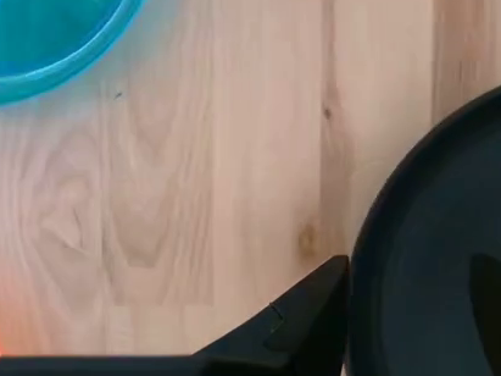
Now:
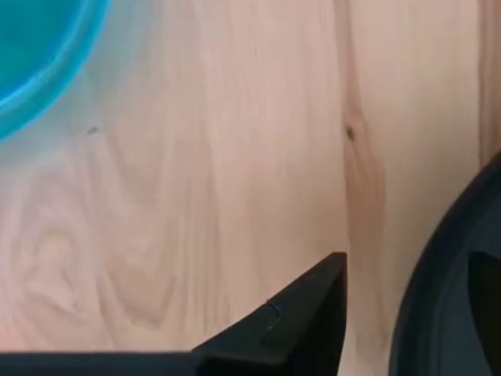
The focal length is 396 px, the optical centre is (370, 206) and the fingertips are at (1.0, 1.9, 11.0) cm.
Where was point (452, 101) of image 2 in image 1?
[410, 91]
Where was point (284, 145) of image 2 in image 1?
[273, 120]
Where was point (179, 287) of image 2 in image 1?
[173, 234]
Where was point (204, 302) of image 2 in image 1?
[193, 247]
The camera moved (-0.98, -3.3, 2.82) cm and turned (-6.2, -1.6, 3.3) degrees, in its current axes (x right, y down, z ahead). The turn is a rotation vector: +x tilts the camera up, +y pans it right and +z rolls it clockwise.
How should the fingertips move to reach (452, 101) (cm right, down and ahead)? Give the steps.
Same point in image 1: (410, 91)
Lens distortion: small
Corrected for the turn = (410, 91) rotated by (6.2, 1.6, -3.3) degrees = (415, 40)
Shift in y = 40 - 101 = -61 px
Pixels from centre = 40 - 206 = -166 px
Depth = (focal length · move down - pixels from centre · move ahead) / shift = (396 · (-3.3) - (-166) · 2.82) / (-61) = (-1306.8 - (-468.12)) / (-61) = -838.68 / (-61) = 13.7 cm
Right of the camera = (x - centre x) · depth / focal length = (452 - 370) · 13.7 / 396 = 2.8 cm
Down from the camera = (y - centre y) · depth / focal length = (101 - 206) · 13.7 / 396 = -3.6 cm
Offset = (right, down, depth) - fingertips = (2.8, -3.6, 13.7) - (1.0, 1.9, 11.0) = (1.8, -5.5, 2.7) cm
If I closed now, would that point be between the fingertips? no
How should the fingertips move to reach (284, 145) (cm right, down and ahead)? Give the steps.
Same point in image 1: (273, 120)
Lens distortion: small
Corrected for the turn = (273, 120) rotated by (6.2, 1.6, -3.3) degrees = (276, 80)
Shift in y = 80 - 145 = -65 px
Pixels from centre = 80 - 206 = -126 px
Depth = (focal length · move down - pixels from centre · move ahead) / shift = (396 · (-3.3) - (-126) · 2.82) / (-65) = (-1306.8 - (-355.32)) / (-65) = -951.48 / (-65) = 14.6 cm
Right of the camera = (x - centre x) · depth / focal length = (284 - 370) · 14.6 / 396 = -3.2 cm
Down from the camera = (y - centre y) · depth / focal length = (145 - 206) · 14.6 / 396 = -2.2 cm
Offset = (right, down, depth) - fingertips = (-3.2, -2.2, 14.6) - (1.0, 1.9, 11.0) = (-4.2, -4.1, 3.6) cm
If I closed now, would that point be between the fingertips? no
